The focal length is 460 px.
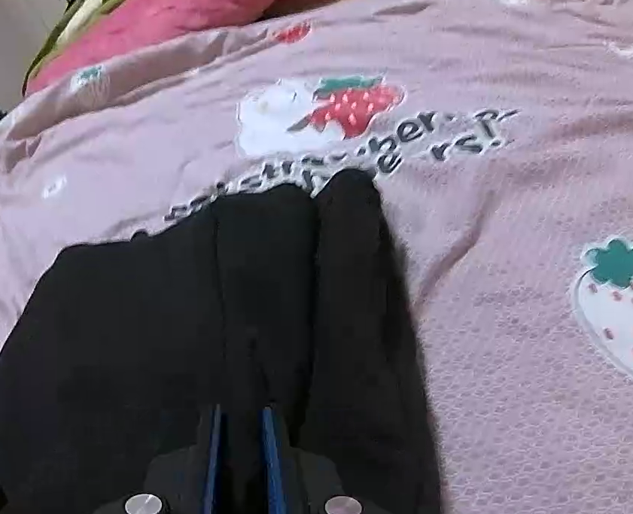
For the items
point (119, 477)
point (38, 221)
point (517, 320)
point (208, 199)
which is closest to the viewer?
point (119, 477)

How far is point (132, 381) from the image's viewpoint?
179 mm

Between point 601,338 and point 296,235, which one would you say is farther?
point 296,235

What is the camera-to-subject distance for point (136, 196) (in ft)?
1.213

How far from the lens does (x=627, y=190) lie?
196mm

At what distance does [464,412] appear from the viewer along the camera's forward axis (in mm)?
157

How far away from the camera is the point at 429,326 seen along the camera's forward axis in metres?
0.191

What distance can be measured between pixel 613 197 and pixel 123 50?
694 millimetres

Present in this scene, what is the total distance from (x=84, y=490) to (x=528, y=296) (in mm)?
198

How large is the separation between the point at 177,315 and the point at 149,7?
27.50 inches

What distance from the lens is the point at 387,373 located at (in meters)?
0.150

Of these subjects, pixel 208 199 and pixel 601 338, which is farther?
pixel 208 199

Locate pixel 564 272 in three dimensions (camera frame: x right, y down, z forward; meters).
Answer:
(0.110, 0.004, 0.183)

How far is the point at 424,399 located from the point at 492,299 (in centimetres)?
5.5

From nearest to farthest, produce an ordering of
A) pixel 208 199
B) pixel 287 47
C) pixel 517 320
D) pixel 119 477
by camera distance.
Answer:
1. pixel 119 477
2. pixel 517 320
3. pixel 208 199
4. pixel 287 47

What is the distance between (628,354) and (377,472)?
0.109 metres

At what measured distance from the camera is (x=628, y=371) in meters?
0.142

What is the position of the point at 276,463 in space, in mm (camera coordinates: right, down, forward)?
(-7, 43, 90)

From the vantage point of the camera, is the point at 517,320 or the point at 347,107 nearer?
the point at 517,320

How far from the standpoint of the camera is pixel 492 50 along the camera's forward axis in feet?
1.141

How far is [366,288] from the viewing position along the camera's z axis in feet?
0.570

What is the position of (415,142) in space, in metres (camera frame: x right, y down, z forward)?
(0.064, -0.072, 0.281)

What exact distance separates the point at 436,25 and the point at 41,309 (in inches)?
17.17
